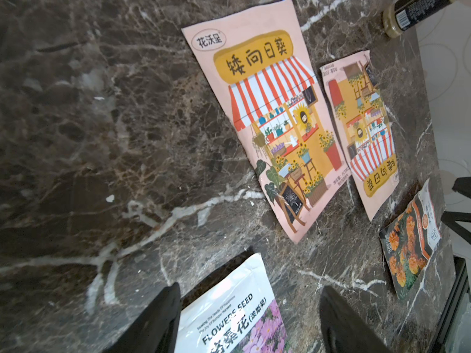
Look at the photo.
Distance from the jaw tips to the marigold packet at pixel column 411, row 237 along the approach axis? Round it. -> About 7 inches along the axis.
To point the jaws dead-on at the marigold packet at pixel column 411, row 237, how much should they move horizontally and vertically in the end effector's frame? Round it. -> Shift 10 inches to the right and 5 inches down.
